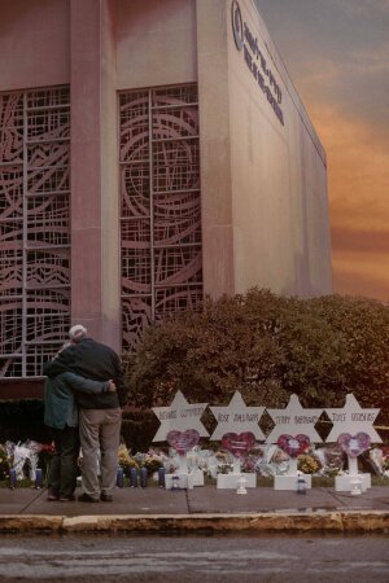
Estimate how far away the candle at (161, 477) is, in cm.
1111.7
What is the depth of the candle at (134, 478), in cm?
1115.6
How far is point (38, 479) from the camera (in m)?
11.016
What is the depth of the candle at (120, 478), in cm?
1109.8
